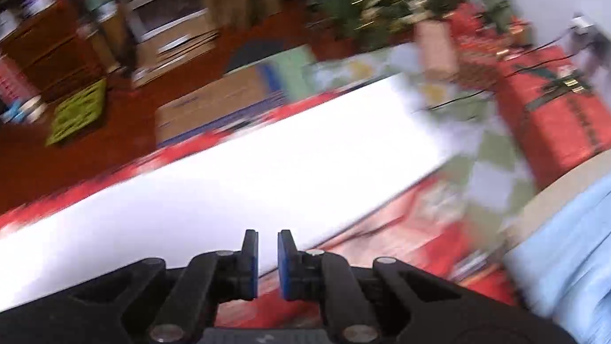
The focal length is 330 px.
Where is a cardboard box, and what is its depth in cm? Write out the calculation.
Position in the image: (245, 93)
Endpoints: (156, 124), (279, 83)
Apparent size = sqrt((279 - 156)**2 + (124 - 83)**2) = 130 px
Actual size ~ 46.5 cm
Distance from the camera = focal length * actual size / apparent size = 330 * 46.5 / 130 = 118.0 cm
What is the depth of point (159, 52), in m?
1.402
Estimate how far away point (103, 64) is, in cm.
142.9
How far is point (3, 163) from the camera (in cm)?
136.2
